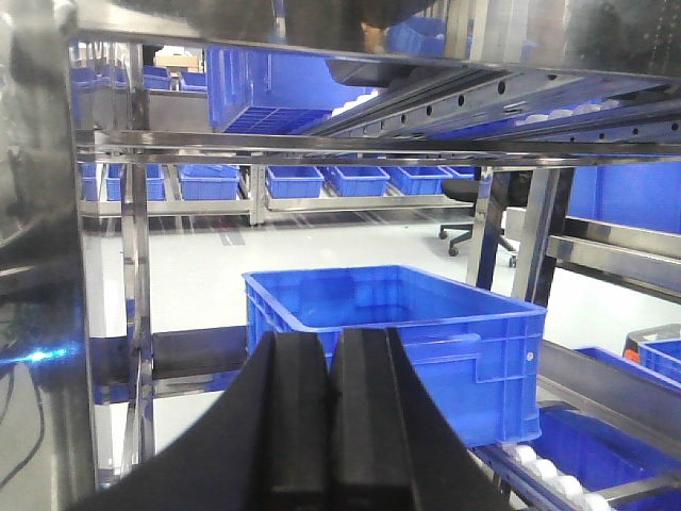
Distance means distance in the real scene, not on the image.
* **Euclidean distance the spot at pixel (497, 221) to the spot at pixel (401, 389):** 96.0 cm.
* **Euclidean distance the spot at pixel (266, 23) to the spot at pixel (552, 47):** 13.7 cm.
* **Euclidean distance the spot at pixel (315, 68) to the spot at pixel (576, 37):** 36.7 cm.
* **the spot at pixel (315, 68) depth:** 58.2 cm.
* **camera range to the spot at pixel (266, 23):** 21.0 cm.
